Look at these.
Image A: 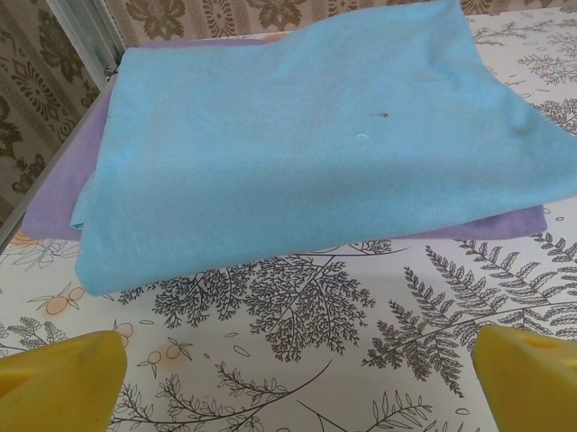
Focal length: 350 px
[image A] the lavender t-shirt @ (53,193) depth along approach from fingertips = 5 in
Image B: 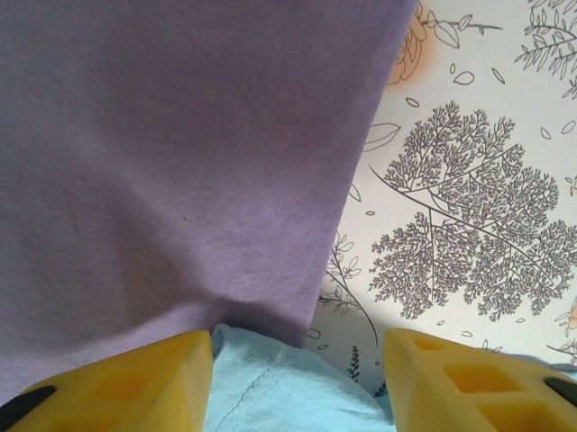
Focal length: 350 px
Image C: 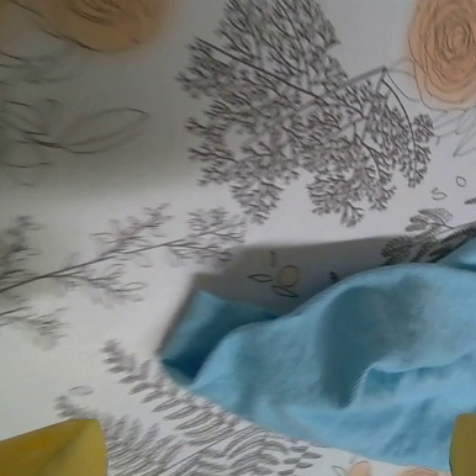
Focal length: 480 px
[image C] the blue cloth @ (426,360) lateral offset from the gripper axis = Right 2 in
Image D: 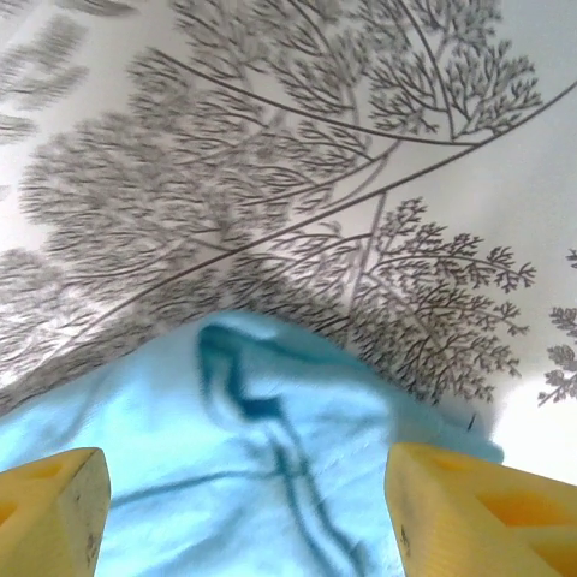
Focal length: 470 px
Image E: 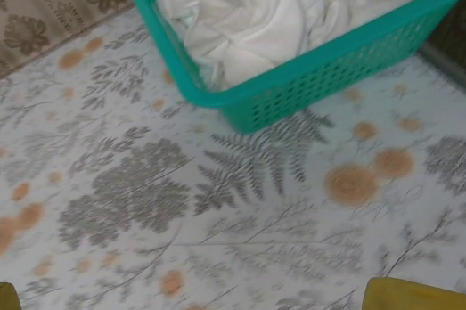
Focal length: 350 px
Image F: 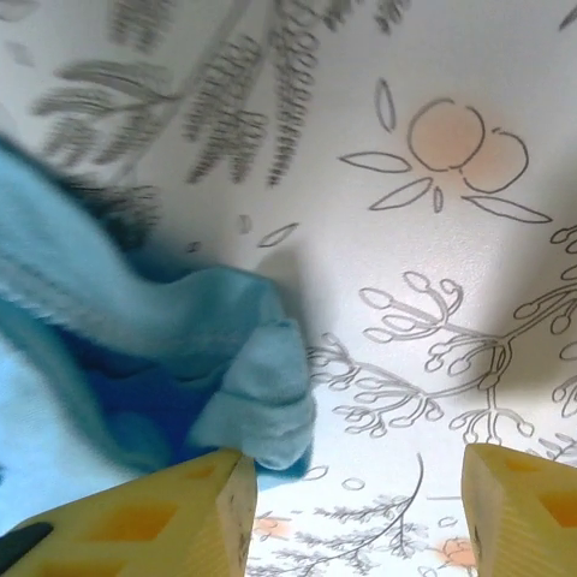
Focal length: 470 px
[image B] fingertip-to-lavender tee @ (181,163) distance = 2 in
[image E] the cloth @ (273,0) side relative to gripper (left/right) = Right
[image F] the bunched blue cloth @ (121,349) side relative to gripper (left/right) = Left
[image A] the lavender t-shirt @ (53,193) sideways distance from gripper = Left 6 in
